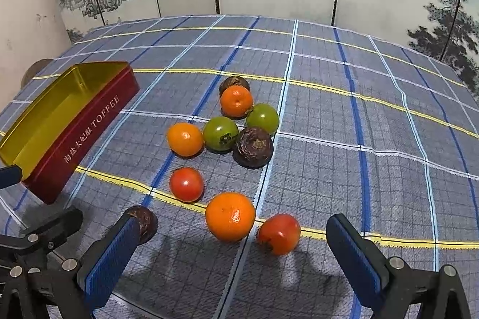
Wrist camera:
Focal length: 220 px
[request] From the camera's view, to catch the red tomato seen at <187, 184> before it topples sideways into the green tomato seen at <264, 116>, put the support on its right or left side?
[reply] Right
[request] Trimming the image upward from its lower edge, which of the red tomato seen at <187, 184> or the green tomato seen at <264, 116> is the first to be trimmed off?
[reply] The red tomato
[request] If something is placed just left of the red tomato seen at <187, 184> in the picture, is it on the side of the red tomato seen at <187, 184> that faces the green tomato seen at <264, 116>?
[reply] No
